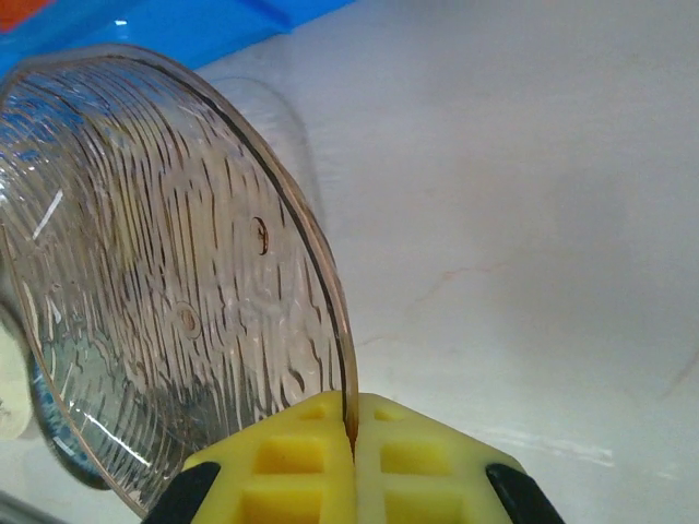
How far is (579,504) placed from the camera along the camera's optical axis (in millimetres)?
199

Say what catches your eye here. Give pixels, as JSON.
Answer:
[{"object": "tilted pinkish plate", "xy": [164, 273]}]

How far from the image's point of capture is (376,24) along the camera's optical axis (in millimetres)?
212

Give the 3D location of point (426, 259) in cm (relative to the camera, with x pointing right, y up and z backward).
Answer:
(4.0, 0.1, -21.7)

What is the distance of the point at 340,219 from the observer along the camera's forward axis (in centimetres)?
23.7

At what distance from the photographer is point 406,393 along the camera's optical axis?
23.3 centimetres

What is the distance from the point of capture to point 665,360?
17.6cm

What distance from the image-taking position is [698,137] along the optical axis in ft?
0.528

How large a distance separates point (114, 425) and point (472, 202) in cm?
16.9

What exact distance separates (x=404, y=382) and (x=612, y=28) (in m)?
0.186

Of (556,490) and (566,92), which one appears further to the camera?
(556,490)

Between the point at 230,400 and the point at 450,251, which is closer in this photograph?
the point at 230,400

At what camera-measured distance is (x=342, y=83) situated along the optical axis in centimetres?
22.5

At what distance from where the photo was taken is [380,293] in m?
0.231

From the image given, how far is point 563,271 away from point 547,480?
0.103m

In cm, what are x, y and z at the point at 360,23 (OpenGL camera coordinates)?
(0.7, 12.1, -21.5)

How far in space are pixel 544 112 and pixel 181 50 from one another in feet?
0.605

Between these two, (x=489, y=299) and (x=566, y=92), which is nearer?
(x=566, y=92)
